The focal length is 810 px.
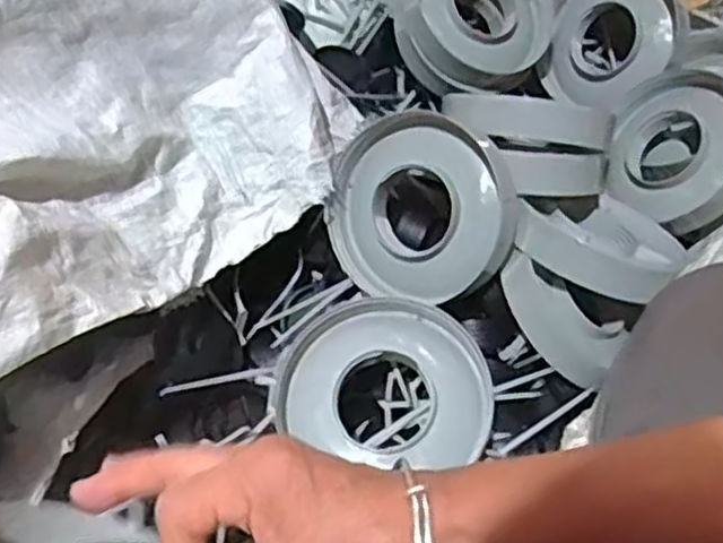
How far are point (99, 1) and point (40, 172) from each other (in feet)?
0.460

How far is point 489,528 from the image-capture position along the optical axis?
299 mm

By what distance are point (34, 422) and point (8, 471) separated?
0.036 meters

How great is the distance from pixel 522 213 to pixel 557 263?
4.8 centimetres

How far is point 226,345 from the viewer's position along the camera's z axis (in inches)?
27.10

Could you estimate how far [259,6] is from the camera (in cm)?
66.8

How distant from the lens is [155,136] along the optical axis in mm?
632

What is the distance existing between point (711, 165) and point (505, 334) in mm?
258

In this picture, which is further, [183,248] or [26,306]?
[183,248]

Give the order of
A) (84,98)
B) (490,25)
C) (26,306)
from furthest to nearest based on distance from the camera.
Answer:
(490,25), (84,98), (26,306)

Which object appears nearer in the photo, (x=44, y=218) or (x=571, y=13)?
(x=44, y=218)

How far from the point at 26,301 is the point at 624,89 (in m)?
0.637

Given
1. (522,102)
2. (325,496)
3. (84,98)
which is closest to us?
(325,496)

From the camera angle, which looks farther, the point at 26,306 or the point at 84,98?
the point at 84,98

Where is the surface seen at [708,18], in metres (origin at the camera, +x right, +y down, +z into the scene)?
(0.375, -0.273, 0.873)

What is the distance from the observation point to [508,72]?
33.17 inches

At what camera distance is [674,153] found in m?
0.799

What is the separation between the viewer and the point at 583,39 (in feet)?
2.958

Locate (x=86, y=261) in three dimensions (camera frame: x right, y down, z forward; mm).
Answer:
(-184, -6, 546)

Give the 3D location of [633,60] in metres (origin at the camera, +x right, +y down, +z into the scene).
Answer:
(0.286, -0.221, 0.850)

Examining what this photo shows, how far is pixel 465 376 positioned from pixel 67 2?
0.395 m

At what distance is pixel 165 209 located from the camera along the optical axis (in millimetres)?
648

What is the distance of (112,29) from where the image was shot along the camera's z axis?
2.004 ft
